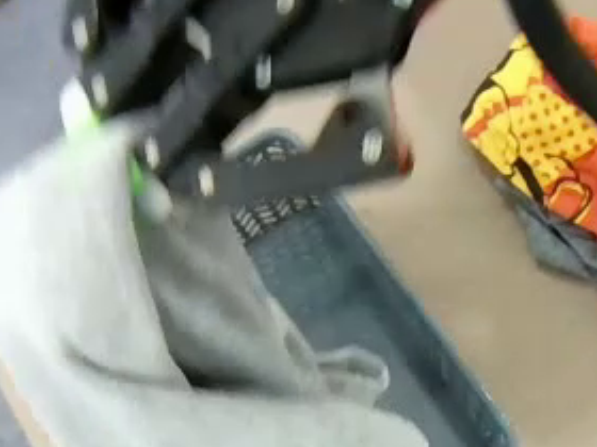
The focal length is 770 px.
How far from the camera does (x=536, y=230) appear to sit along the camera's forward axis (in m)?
0.615

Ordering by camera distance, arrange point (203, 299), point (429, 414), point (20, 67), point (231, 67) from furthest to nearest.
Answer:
point (20, 67)
point (429, 414)
point (203, 299)
point (231, 67)

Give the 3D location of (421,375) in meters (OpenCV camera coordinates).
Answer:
(0.098, 0.122, 0.607)

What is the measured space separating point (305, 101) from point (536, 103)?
0.234 m

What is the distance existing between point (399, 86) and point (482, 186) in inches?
5.03

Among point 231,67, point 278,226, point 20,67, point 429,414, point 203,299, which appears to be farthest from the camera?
point 20,67

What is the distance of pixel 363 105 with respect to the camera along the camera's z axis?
0.200 meters

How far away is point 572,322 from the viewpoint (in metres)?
0.596

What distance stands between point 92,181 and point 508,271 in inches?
18.76

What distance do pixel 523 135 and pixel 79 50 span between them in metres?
0.444

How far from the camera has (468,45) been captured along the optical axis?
0.710m

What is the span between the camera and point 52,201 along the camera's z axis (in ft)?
0.684

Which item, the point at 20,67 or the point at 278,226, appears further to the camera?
the point at 20,67

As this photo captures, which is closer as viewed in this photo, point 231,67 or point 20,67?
point 231,67

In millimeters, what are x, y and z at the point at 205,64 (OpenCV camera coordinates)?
(-25, -42, 203)

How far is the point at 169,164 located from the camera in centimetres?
21.2

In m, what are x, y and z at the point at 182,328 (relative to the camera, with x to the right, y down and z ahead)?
(-0.039, 0.034, 0.253)

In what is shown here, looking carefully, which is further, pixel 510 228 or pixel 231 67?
pixel 510 228

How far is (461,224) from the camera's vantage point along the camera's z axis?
0.649 meters

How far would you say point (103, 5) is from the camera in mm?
216

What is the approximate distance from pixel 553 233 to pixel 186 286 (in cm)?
42.9

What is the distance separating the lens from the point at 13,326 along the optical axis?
8.03 inches

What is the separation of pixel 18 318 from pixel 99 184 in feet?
0.141
